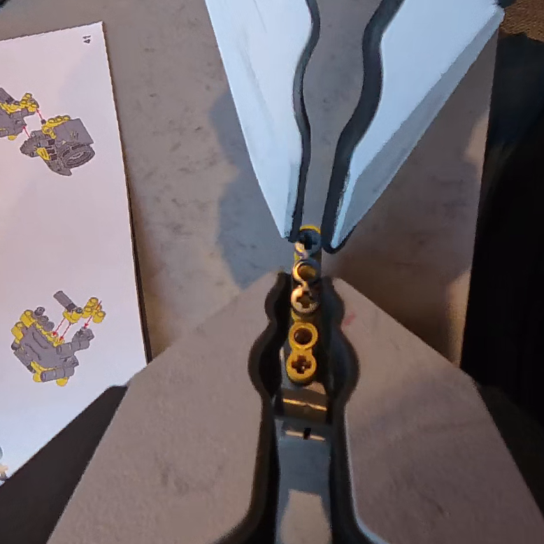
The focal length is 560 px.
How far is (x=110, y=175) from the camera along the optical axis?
0.718 ft

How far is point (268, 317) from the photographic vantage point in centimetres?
11.3

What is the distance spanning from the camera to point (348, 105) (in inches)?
8.96

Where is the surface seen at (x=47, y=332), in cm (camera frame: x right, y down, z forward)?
(-7.0, 2.1, 18.3)

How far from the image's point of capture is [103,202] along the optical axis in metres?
0.212

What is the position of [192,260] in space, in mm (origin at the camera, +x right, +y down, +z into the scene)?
(-27, -2, 204)

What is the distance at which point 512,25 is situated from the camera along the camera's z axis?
1109mm

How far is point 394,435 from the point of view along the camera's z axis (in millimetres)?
82

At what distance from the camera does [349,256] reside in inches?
7.87

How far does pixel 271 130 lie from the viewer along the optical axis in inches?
5.21

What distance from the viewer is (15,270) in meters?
0.197

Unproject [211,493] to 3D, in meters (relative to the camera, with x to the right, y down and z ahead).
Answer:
(-0.008, 0.030, 0.074)
